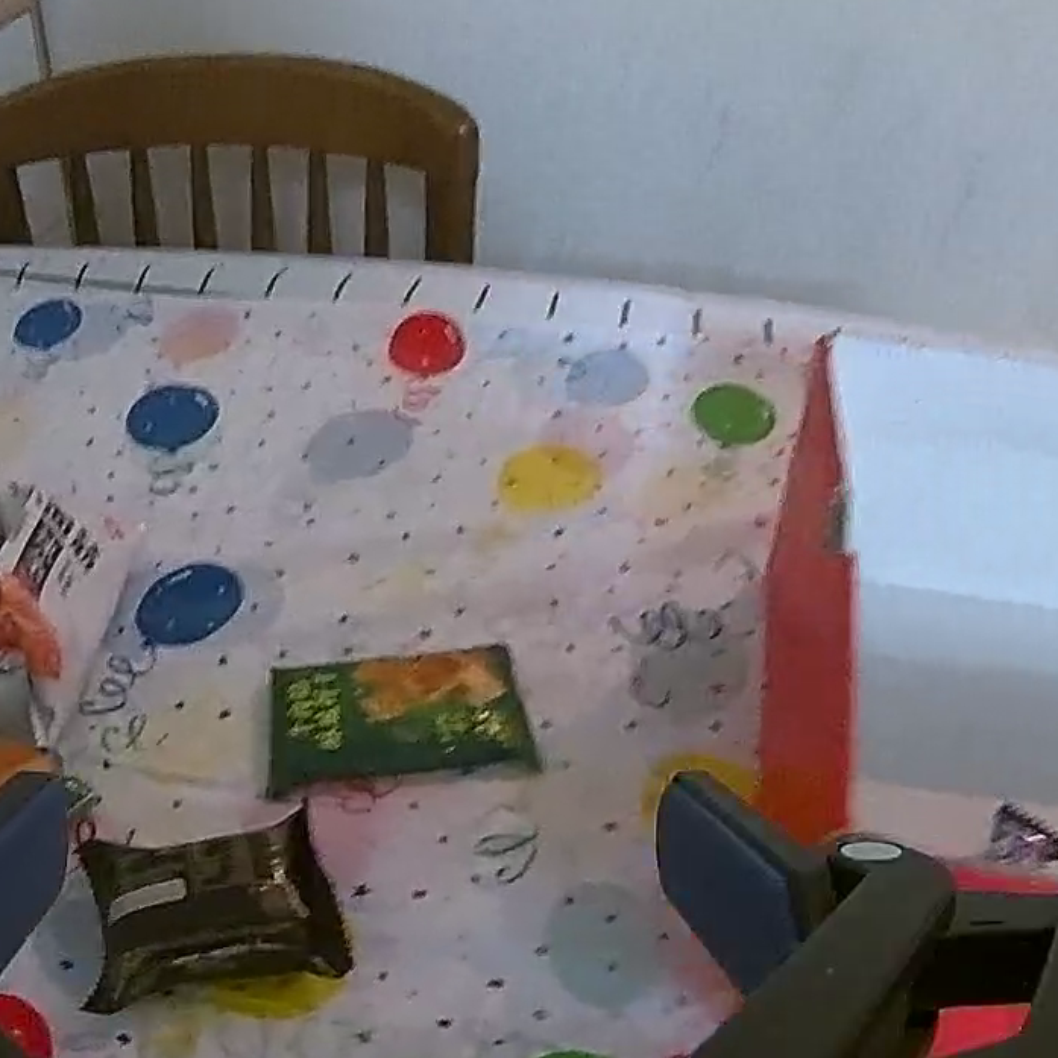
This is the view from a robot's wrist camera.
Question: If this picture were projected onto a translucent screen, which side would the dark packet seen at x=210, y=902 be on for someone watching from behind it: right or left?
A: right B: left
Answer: A

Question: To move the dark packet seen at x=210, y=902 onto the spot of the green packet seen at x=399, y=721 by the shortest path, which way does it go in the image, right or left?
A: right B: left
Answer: A

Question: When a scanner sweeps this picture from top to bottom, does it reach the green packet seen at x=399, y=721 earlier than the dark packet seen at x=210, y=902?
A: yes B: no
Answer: A

